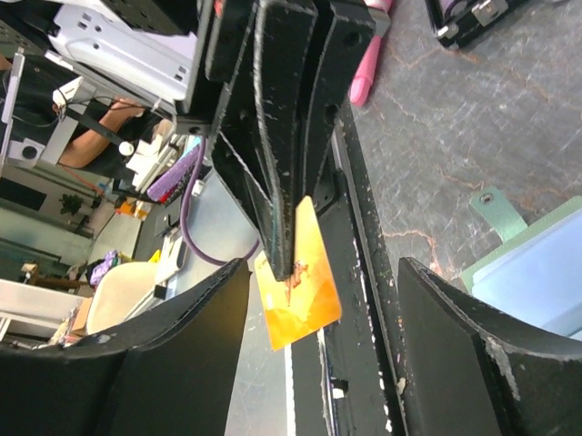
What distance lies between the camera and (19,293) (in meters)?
3.308

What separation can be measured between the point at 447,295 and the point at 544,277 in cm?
19.7

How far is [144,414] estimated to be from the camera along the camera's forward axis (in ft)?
0.221

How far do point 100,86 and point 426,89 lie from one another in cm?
61.4

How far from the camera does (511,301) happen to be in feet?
0.843

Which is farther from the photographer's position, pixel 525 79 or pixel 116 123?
pixel 116 123

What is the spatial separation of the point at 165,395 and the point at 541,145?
331 millimetres

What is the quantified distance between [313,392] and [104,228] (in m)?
5.792

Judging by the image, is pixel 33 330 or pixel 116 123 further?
pixel 33 330

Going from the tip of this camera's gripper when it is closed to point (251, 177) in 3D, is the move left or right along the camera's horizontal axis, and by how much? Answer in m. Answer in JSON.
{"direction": "left", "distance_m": 0.031}

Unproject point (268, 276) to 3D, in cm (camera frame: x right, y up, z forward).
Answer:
(-1.1, -3.1, 21.1)

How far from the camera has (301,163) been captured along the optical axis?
0.179 metres

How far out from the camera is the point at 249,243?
63.6cm

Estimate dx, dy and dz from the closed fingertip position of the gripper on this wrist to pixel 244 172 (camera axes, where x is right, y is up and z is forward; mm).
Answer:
(-37, 42, 66)

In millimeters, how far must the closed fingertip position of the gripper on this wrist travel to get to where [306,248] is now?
27

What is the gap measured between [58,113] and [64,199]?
5.304 meters

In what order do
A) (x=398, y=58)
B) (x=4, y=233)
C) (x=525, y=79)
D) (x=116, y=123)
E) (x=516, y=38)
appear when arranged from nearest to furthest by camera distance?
(x=525, y=79), (x=516, y=38), (x=398, y=58), (x=116, y=123), (x=4, y=233)

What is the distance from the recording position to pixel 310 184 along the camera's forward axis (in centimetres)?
18.2

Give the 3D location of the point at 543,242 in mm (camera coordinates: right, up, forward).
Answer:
(176, -17, 258)

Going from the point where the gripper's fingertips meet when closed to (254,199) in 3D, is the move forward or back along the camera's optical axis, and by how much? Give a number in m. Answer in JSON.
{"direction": "forward", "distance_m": 0.061}

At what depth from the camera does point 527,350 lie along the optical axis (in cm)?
5.8

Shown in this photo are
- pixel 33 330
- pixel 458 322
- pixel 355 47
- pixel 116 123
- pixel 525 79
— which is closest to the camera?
pixel 458 322

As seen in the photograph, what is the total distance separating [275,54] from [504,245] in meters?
0.231

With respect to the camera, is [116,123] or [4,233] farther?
[4,233]

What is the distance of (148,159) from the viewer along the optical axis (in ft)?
4.739

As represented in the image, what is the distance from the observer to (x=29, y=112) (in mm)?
808

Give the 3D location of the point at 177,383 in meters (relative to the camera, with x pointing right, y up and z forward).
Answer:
(-0.022, -0.033, 0.080)
